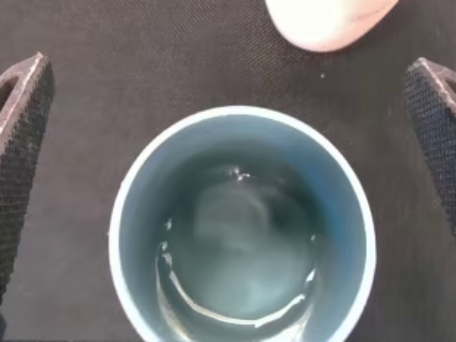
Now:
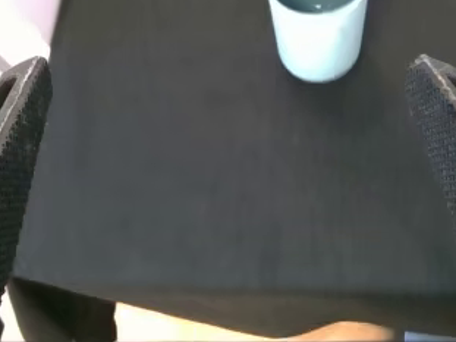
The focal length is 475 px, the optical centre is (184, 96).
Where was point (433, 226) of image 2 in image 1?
out of view
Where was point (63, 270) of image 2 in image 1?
out of view
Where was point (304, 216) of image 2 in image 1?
out of view
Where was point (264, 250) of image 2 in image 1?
out of view
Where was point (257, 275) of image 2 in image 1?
out of view
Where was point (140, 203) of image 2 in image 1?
out of view
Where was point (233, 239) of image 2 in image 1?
out of view
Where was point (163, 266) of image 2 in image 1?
out of view
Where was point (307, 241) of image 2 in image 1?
out of view
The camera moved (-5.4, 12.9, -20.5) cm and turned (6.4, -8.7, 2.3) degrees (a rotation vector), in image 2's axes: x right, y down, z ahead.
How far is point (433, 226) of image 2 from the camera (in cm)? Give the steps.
In image 1: out of view, so can't triangulate
Depth ≈ 32.0 cm
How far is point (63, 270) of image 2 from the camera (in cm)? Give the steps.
In image 1: out of view, so can't triangulate
Depth ≈ 37.7 cm
